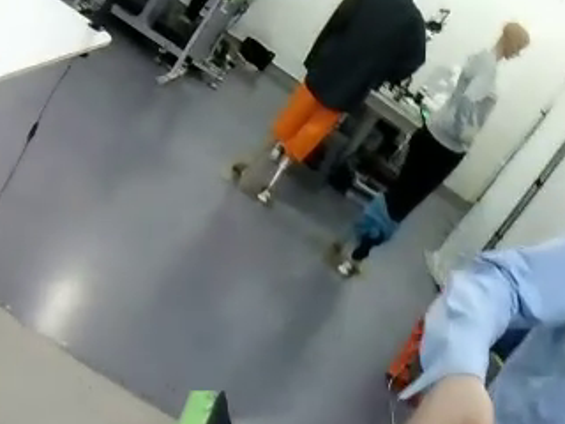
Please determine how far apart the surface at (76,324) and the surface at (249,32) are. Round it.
4.6 meters

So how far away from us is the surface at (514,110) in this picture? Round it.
5.9 meters

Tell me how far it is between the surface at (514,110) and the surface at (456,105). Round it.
3.1 meters

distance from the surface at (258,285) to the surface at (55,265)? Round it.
1.1 meters

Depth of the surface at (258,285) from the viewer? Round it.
3.1 meters

